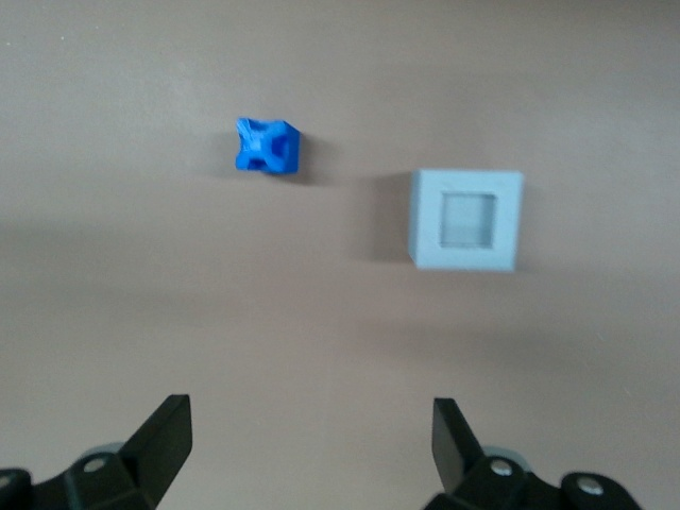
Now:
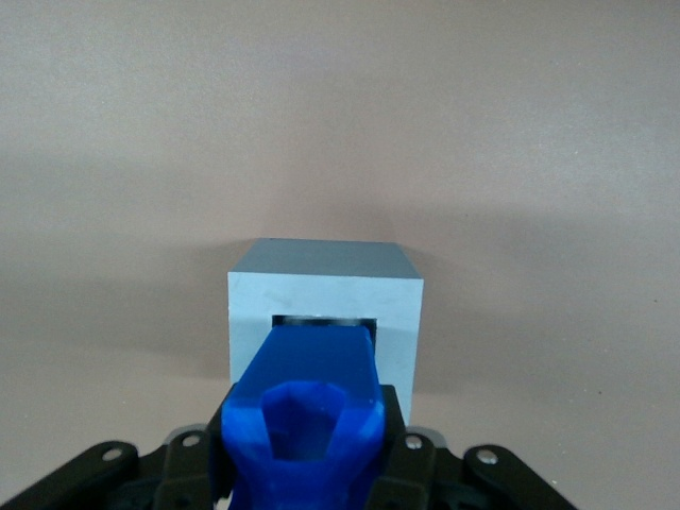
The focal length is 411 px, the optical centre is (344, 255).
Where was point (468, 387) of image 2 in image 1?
[538, 268]
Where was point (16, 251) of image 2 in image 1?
[270, 182]
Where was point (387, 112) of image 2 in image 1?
[487, 94]
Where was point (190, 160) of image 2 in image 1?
[373, 126]
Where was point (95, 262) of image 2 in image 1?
[313, 188]
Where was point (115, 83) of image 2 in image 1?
[334, 84]
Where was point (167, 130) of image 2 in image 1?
[361, 109]
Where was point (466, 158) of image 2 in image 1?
[534, 120]
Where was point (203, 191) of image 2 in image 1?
[379, 144]
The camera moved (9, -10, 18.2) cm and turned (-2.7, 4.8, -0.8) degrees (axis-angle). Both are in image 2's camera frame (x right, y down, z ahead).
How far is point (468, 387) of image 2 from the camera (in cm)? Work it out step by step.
Same point in image 1: (538, 268)
Lens distortion: small
With the camera's turn undone = (538, 268) rotated by (2.7, -4.8, 0.8) degrees = (497, 251)
Disparity in y = 251 − 387 = -136 px
Pixels from centre = 251 − 255 = -4 px
Depth = (focal length × move down − pixels from centre × move ahead) / disparity = (411 × (-10) − (-4) × 18.2) / (-136) = (-4110 − (-72.8)) / (-136) = -4037.2 / (-136) = 29.7 cm
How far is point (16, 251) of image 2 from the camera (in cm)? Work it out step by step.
Same point in image 1: (270, 182)
Lens distortion: small
With the camera's turn undone = (270, 182) rotated by (2.7, -4.8, 0.8) degrees = (234, 159)
Disparity in x = 234 − 16 = 218 px
Pixels from centre = 234 − 344 = -110 px
Depth = (focal length × move right − pixels from centre × move ahead) / disparity = (411 × 9 − (-110) × 18.2) / 218 = (3699 − (-2002)) / 218 = 5701 / 218 = 26.2 cm
